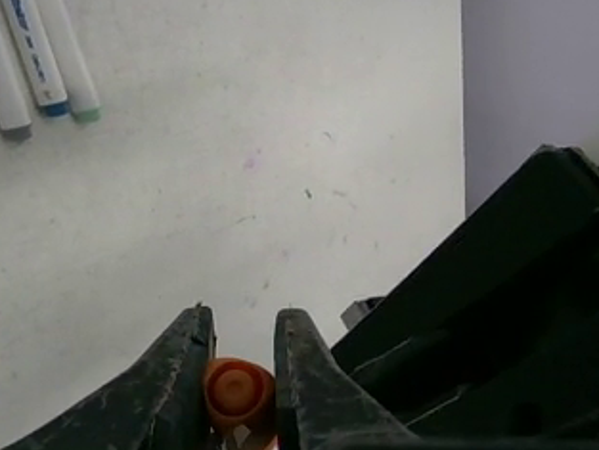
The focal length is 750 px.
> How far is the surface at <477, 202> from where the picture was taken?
31.7 inches
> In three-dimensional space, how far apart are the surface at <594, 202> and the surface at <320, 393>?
4.1 inches
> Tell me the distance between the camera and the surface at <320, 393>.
3.8 inches
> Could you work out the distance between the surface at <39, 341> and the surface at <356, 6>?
13.3 inches
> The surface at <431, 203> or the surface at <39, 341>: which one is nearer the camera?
the surface at <39, 341>
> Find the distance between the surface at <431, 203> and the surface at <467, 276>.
20.3 inches
